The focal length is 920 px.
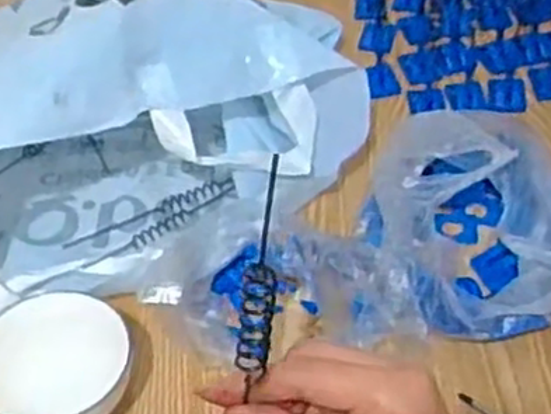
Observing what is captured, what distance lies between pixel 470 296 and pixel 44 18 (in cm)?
42.5

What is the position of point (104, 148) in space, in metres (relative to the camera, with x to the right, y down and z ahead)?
(-0.160, -0.054, 0.861)

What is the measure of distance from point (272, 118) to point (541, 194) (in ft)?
0.79

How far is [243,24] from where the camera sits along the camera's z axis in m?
0.78

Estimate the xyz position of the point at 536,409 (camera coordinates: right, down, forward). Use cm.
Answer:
(19.0, 14.7, 66.0)

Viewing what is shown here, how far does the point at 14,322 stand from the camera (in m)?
0.66

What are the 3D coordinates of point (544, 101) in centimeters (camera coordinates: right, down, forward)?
(25.6, -9.9, 88.3)

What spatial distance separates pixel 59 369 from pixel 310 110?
0.31 meters

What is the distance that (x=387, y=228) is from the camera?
2.381ft

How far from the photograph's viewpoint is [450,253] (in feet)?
2.32

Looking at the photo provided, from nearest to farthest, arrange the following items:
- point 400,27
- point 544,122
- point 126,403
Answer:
point 126,403
point 544,122
point 400,27

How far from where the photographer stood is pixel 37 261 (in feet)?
2.54

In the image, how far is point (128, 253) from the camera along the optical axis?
770mm

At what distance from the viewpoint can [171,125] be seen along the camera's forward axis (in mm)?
738

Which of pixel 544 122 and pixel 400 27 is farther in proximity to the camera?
pixel 400 27

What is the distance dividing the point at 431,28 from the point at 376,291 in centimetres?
37.1

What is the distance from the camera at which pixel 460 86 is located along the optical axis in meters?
0.89

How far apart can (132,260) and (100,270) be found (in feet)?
0.09

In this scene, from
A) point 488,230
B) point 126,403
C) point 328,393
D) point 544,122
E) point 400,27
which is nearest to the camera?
point 328,393

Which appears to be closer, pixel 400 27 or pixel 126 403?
pixel 126 403

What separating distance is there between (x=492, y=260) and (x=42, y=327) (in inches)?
13.94

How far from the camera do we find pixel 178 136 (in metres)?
0.74

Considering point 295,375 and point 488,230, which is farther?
point 488,230
